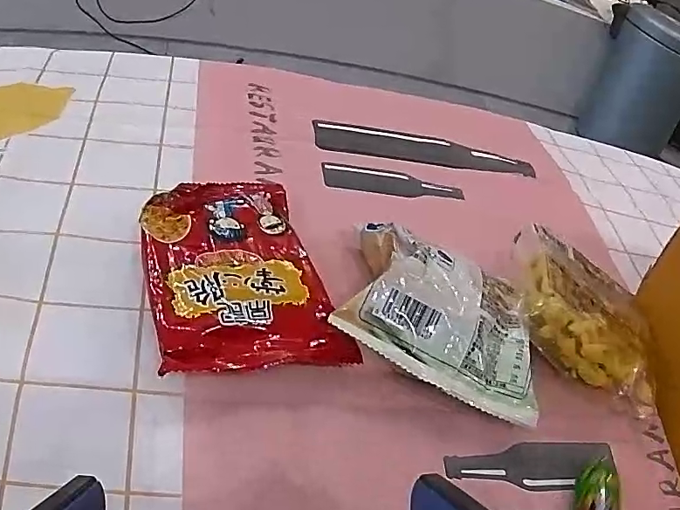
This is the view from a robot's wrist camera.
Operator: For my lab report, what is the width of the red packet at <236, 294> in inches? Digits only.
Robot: 3.0
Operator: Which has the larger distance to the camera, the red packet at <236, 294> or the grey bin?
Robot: grey bin
